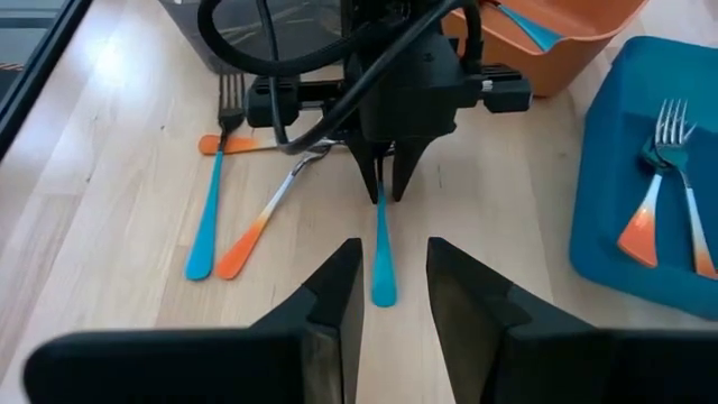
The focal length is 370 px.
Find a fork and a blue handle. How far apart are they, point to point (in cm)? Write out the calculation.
Fork: at (230, 265), depth ≈ 27.3 cm
Blue handle: at (385, 281), depth ≈ 26.3 cm
Difference in the image plane ≈ 11.6 cm
Depth difference = 27.3 − 26.3 = 1.0 cm
Distance = √(difference in the image plane² + depth difference²) = √(11.6² + 1.0²) = 11.6 cm
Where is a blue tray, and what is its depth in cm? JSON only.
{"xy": [664, 69], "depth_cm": 28.4}
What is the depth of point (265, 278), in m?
0.27
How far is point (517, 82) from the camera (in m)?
0.23
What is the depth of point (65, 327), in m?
0.26
